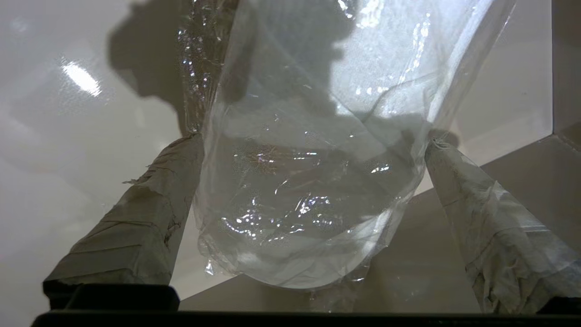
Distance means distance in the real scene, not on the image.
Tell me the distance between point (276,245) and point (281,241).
3 mm

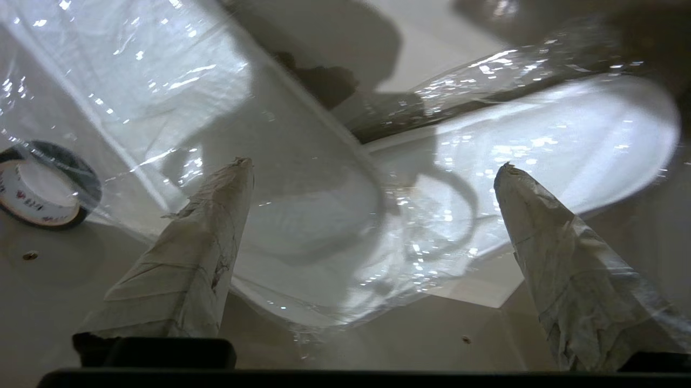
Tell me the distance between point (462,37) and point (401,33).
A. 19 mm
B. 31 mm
B

